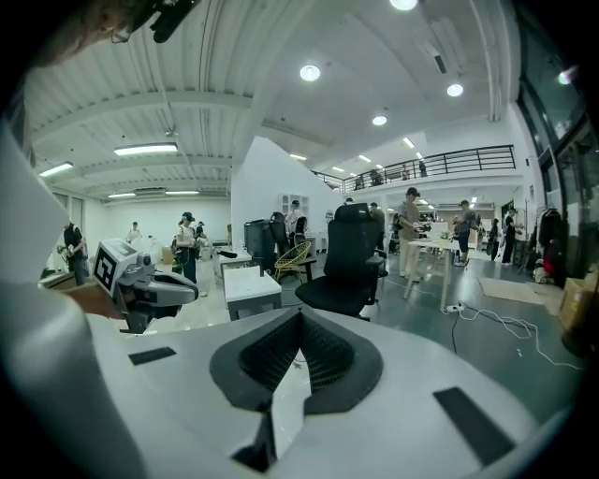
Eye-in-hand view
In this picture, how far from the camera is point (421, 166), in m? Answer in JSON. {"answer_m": 3.95}
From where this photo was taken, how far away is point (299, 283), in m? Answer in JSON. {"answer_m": 2.29}
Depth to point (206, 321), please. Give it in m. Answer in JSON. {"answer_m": 1.50}
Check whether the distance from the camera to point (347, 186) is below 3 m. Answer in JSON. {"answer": false}
